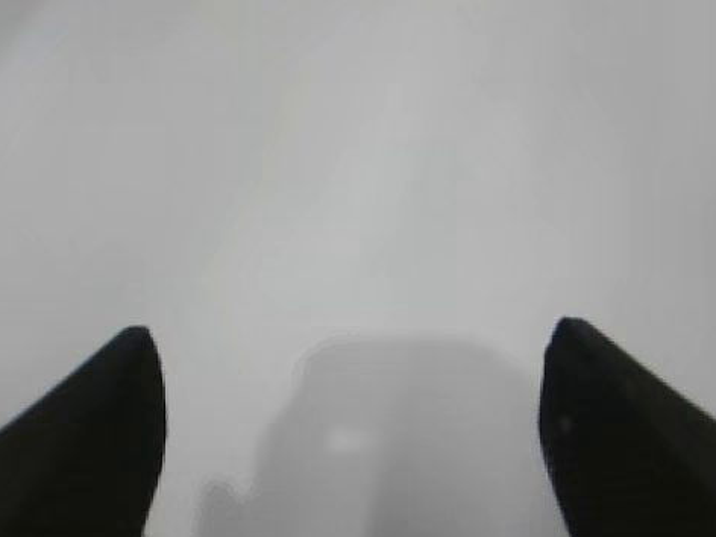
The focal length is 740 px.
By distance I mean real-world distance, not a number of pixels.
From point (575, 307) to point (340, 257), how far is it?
9.1 cm

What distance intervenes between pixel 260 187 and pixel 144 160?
5.5 cm

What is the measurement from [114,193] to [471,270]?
0.15m

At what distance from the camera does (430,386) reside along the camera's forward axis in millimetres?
269

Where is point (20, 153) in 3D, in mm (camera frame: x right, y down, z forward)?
(-151, -51, 333)

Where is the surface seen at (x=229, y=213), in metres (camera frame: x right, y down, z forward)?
(-0.053, -0.023, 0.309)

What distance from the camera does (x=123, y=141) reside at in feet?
1.09

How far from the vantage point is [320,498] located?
0.838 ft

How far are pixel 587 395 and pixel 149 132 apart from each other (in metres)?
0.27

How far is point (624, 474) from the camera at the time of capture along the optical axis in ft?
0.30

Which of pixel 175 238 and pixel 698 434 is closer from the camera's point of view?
pixel 698 434

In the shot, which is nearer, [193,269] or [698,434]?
[698,434]

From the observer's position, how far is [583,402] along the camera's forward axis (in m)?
0.11

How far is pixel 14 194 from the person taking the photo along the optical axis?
0.32m

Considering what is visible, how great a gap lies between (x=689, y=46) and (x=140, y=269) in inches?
10.05

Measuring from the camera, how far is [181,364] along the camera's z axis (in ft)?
0.92

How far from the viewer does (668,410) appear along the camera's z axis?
90 mm

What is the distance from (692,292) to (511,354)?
0.233ft

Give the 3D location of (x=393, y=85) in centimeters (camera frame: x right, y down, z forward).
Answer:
(1.6, -8.3, 33.2)

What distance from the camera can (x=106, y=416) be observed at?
96 mm
